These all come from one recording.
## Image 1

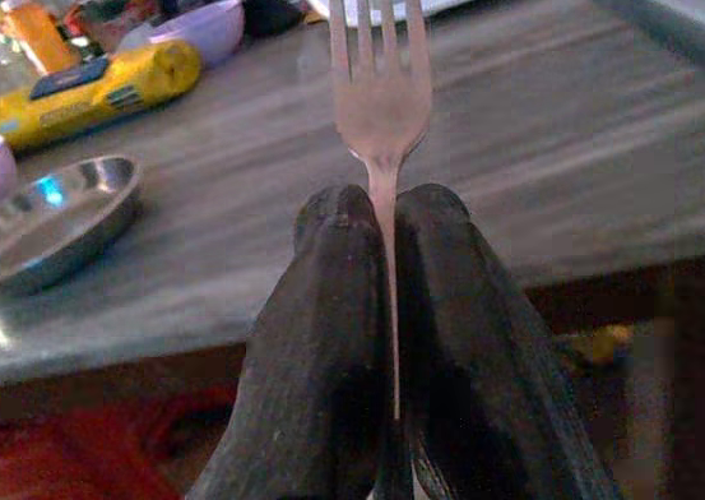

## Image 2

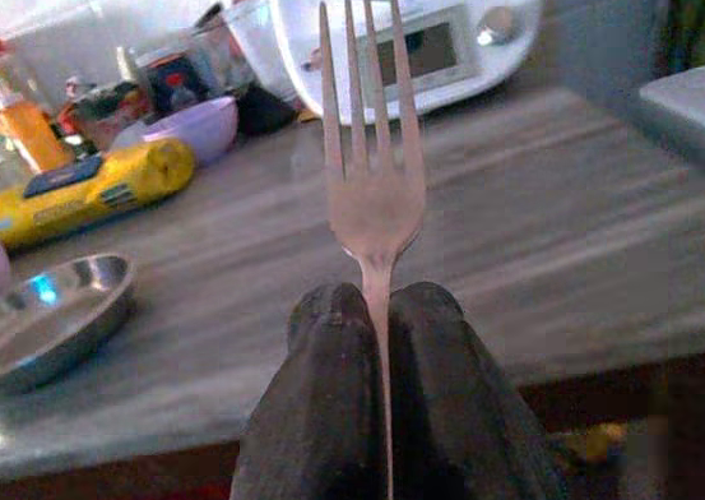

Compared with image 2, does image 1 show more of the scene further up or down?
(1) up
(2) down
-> (2)
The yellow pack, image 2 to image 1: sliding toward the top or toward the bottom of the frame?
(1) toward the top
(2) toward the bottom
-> (1)
